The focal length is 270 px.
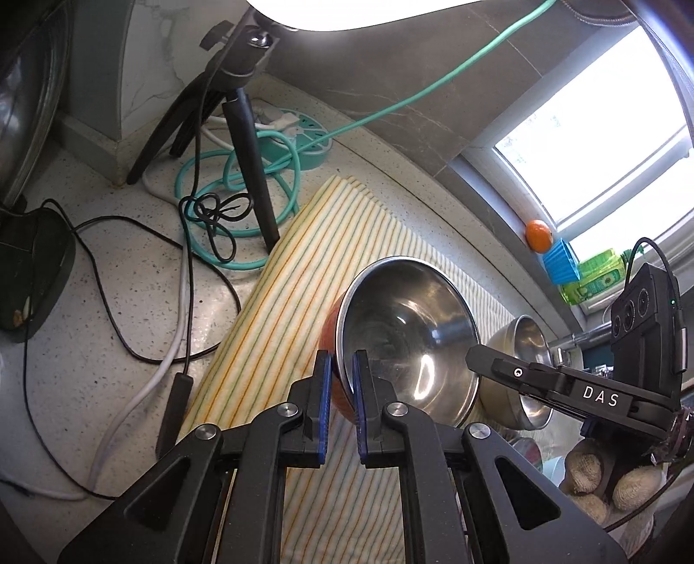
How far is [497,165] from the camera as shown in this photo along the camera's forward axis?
0.458m

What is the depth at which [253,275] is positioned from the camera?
0.241 m

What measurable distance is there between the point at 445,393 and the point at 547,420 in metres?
0.212

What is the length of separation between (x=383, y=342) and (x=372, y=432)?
0.102 m

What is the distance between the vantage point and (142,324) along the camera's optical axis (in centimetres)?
17.2

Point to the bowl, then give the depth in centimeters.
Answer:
(404,334), 18.0 centimeters

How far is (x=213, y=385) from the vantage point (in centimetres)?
16.0

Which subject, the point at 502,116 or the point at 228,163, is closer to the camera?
the point at 228,163

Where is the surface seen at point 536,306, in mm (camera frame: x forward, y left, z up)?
(554, -501, -47)

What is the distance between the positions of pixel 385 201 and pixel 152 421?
0.407m

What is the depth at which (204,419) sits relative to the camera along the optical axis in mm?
146

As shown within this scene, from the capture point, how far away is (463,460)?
61 millimetres

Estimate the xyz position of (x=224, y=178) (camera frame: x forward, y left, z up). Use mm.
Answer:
(223, 114, 106)

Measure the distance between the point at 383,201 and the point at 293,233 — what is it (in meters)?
0.206

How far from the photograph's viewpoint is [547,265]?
49.6cm

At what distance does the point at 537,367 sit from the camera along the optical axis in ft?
0.387

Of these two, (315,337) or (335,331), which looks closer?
(335,331)

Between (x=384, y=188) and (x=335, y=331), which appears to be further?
(x=384, y=188)
